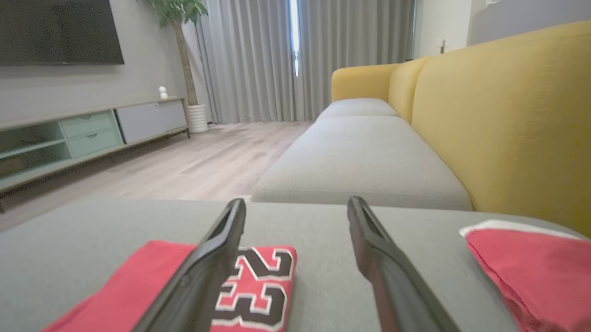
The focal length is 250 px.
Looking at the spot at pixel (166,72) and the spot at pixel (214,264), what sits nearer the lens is the spot at pixel (214,264).
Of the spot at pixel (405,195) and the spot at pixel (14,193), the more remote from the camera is the spot at pixel (14,193).
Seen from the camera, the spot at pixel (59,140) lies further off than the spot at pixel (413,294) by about 163 cm.
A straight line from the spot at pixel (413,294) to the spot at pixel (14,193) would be 259 cm long.
